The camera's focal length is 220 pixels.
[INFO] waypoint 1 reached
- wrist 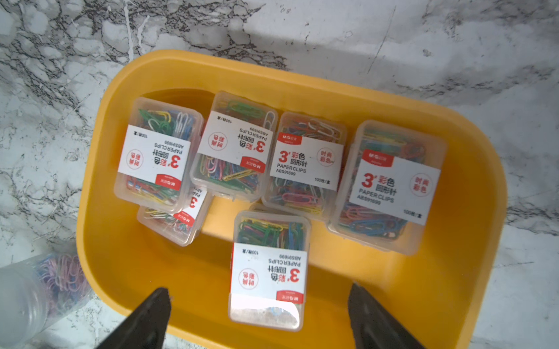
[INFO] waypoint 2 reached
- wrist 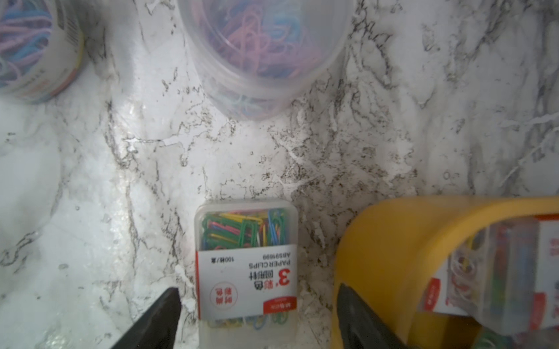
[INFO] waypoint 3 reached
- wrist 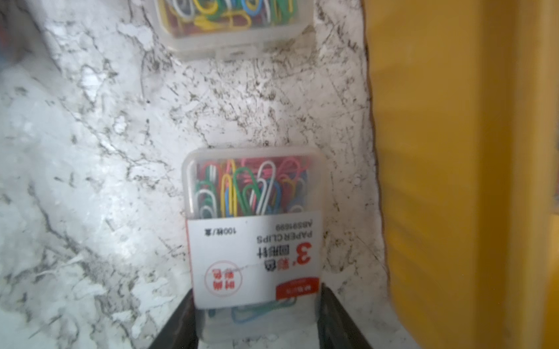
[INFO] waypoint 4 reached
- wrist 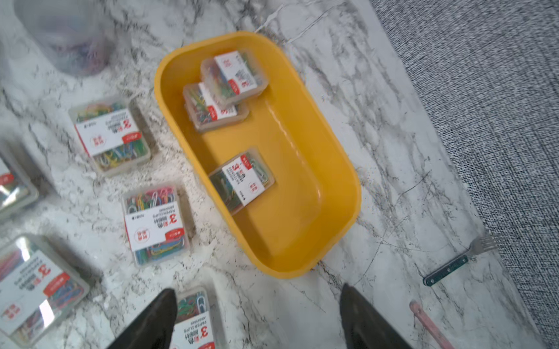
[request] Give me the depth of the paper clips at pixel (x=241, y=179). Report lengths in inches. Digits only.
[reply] 10
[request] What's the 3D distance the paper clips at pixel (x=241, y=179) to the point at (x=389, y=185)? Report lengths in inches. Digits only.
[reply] 11
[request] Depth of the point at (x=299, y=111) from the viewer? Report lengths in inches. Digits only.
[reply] 12
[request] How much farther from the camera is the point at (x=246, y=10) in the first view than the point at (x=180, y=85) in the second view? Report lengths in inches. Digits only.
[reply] 3
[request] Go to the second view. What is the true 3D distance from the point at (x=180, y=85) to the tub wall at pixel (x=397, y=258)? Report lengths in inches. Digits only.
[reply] 5
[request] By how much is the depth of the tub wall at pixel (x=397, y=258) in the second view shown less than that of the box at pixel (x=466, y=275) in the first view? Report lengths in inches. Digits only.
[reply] 2
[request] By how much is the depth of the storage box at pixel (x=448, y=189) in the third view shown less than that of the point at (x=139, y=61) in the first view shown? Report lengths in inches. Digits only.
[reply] 2
